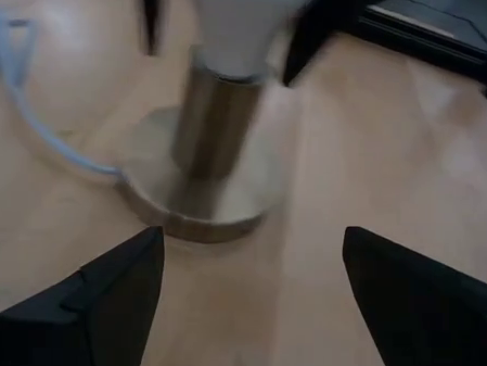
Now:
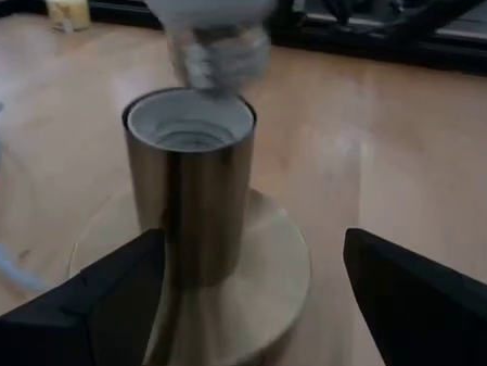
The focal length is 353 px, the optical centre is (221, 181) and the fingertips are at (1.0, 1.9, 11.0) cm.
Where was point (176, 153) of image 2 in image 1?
[222, 84]
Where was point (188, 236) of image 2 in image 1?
[207, 144]
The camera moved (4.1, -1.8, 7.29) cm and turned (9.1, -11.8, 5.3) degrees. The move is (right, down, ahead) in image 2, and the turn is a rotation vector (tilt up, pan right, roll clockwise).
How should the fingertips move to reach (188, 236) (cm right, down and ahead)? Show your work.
Match in image 1: (207, 144)
Lens distortion: small
With the camera's turn undone = (207, 144) rotated by (-9.1, 11.8, -5.3) degrees = (279, 198)
Disparity in x = 279 - 188 = 91 px
Pixels from centre = 279 - 221 = 58 px
Depth = (focal length · move right - pixels from centre · move ahead) / disparity = (353 · 4.1 - 58 · 7.29) / 91 = (1447.3 - 422.82) / 91 = 1024.48 / 91 = 11.3 cm
Right of the camera = (x - centre x) · depth / focal length = (188 - 221) · 11.3 / 353 = -1.1 cm
Down from the camera = (y - centre y) · depth / focal length = (236 - 181) · 11.3 / 353 = 1.8 cm
From the fingertips = (right, down, depth) - fingertips = (-1.1, 1.8, 11.3) - (1.0, 1.9, 11.0) = (-2.1, -0.1, 0.3) cm
If I closed now, would that point be between the fingertips? maybe
